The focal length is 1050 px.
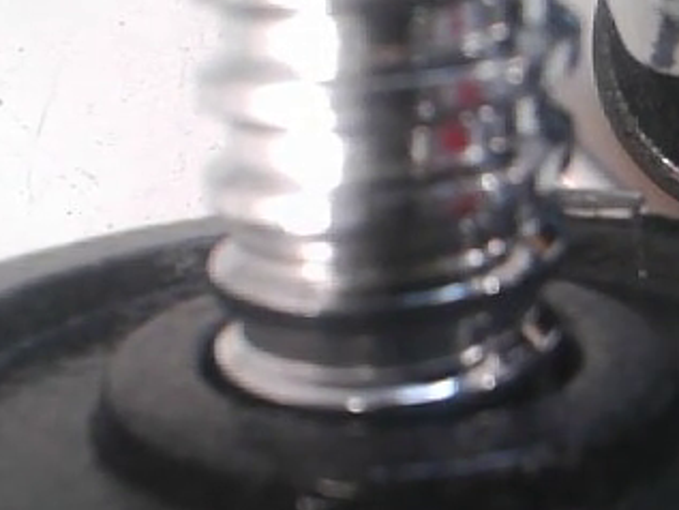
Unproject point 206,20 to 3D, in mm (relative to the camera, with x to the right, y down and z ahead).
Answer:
(-34, -61, 276)

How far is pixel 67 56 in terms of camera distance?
0.915 feet

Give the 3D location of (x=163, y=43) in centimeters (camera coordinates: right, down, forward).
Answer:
(-4.5, -5.4, 27.7)

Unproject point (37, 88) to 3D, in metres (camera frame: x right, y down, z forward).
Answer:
(-0.078, -0.043, 0.277)

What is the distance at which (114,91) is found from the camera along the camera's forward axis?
27.4 cm

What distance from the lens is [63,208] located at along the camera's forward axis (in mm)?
264

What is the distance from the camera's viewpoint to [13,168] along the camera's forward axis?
10.64 inches

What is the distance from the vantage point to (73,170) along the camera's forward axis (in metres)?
0.267

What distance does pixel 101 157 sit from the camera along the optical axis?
0.877ft

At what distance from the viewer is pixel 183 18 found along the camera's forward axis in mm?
279

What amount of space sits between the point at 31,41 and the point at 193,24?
4.3 cm

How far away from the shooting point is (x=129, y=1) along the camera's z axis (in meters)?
0.283

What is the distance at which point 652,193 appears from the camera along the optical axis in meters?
0.238
